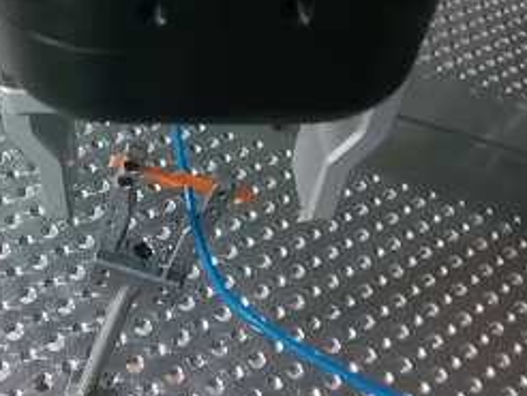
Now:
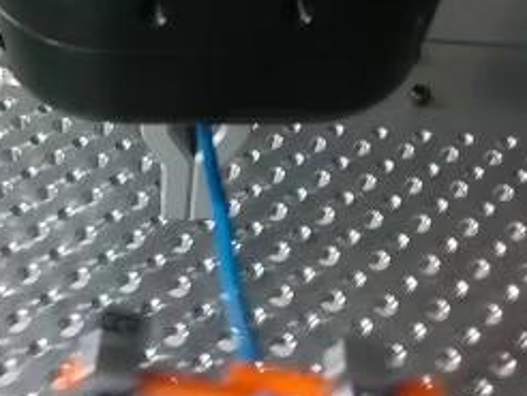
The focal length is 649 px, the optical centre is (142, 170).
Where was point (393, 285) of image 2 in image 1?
[270, 253]
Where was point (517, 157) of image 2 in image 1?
[376, 190]
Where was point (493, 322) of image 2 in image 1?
[330, 288]
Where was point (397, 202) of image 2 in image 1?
[287, 201]
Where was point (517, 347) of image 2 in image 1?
[341, 307]
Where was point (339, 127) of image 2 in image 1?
[260, 144]
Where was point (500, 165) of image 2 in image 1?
[363, 193]
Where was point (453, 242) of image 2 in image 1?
[317, 235]
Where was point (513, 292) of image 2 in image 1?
[348, 273]
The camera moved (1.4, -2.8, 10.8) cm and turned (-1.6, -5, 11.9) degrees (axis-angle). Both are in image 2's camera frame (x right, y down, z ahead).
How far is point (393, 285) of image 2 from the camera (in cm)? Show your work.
Same point in image 1: (270, 253)
Lens distortion: small
With the camera's turn undone = (270, 253) rotated by (1.6, 5, -11.9) degrees = (342, 202)
Shift in y = 202 − 285 = -83 px
Pixels from centre = 202 − 170 = 32 px
Depth = (focal length × move down − pixels from centre × move ahead) / shift = (649 × (-2.8) − 32 × 10.8) / (-83) = (-1817.2 − 345.6) / (-83) = -2162.8 / (-83) = 26.1 cm
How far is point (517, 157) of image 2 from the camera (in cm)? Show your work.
Same point in image 1: (376, 190)
Lens distortion: small
With the camera's turn undone = (376, 190) rotated by (1.6, 5, -11.9) degrees = (439, 116)
Shift in x = 439 − 517 = -78 px
Pixels from centre = 439 − 142 = 297 px
Depth = (focal length × move right − pixels from centre × move ahead) / shift = (649 × 1.4 − 297 × 10.8) / (-78) = (908.6 − 3207.6) / (-78) = -2299 / (-78) = 29.5 cm
